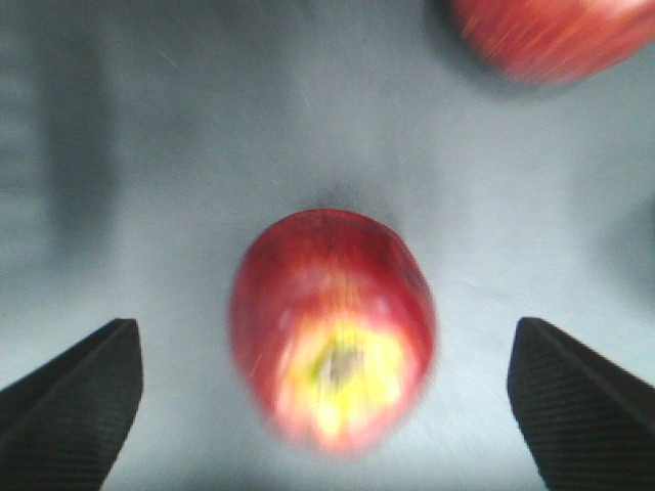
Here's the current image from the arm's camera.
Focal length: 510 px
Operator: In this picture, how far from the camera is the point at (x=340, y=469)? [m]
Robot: Approx. 0.22 metres.
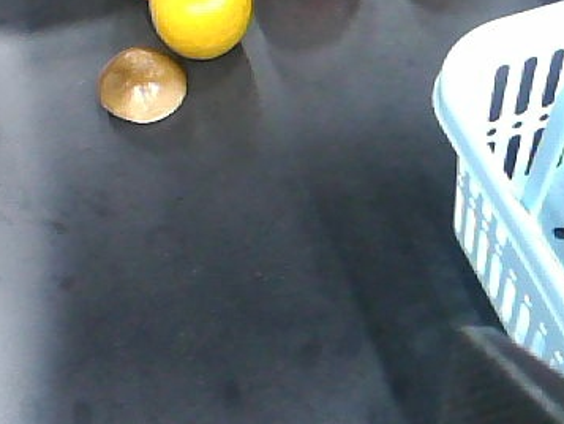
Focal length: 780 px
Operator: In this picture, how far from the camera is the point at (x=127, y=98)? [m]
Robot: Approx. 0.60 metres.
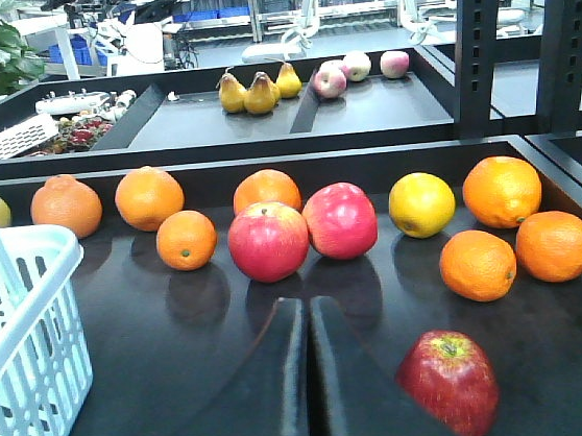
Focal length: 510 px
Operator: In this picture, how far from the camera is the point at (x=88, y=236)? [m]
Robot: Approx. 0.78 metres.
